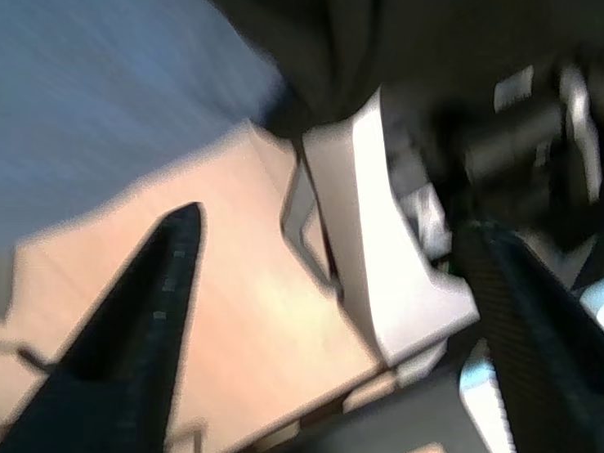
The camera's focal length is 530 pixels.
### Point (385, 423): more than 220 mm from the lens or not? Write 1 for yes and 0 for no.
1

### Point (71, 148): more than 100 mm from the lens or not? Write 1 for yes and 0 for no.
1

### Point (100, 8): more than 300 mm from the lens or not? Write 1 for yes and 0 for no.
0

### Point (212, 109): more than 90 mm from the lens or not? Write 1 for yes and 0 for no.
1

### Point (203, 57): more than 220 mm from the lens or not? Write 1 for yes and 0 for no.
0

### Point (80, 97): more than 100 mm from the lens or not? Write 1 for yes and 0 for no.
1

### how far away is point (103, 95) from the camera in this shot
Measure in mm. No need to be exact. Just the number.
165

### how far point (212, 109) from point (80, 97)
Measure in mm. No need to be exact. Just the number.
44

